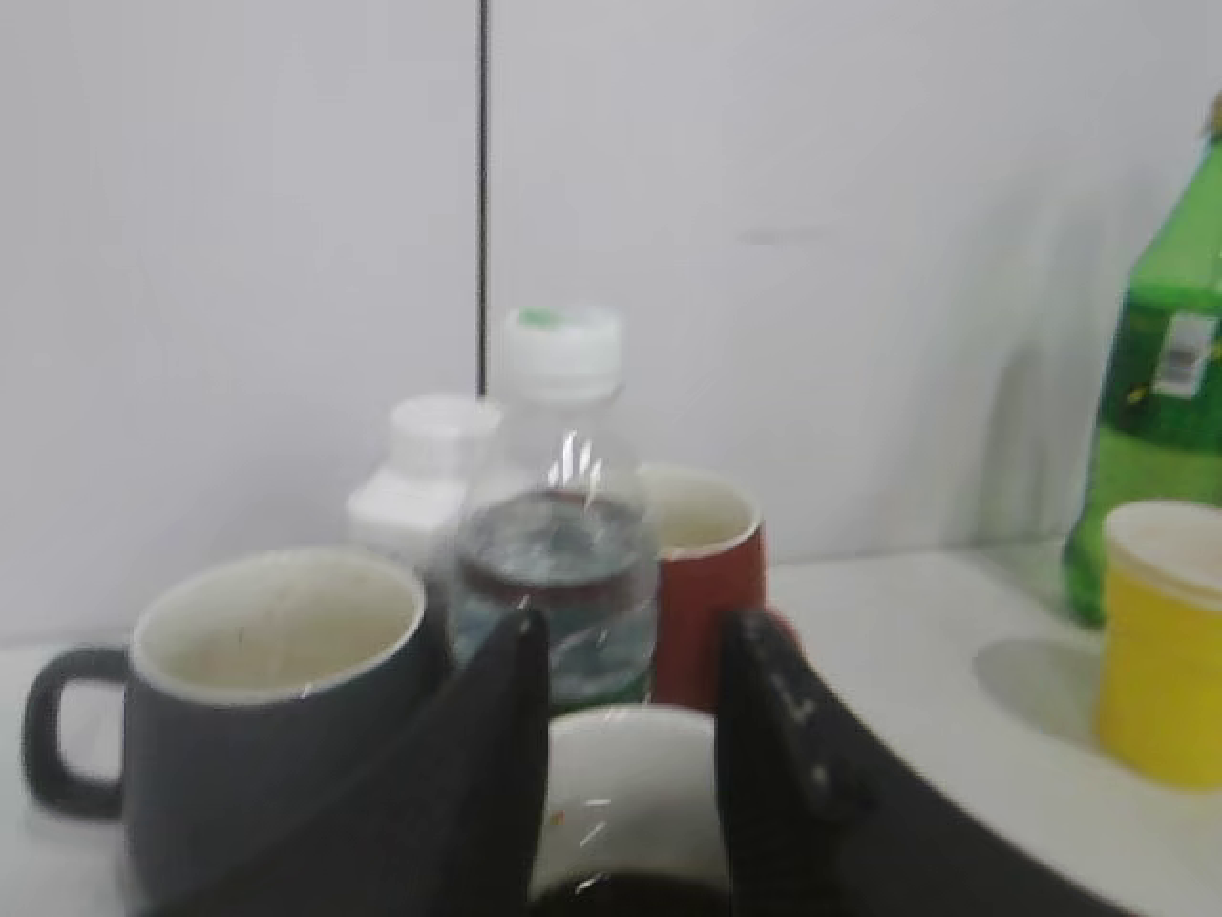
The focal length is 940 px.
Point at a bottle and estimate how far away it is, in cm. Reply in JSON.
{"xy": [554, 539], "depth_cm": 24.6}
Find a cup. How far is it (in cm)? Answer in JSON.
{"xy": [270, 673], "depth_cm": 29.7}
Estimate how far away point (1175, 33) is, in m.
0.443
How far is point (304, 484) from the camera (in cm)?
40.3
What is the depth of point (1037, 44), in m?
0.425
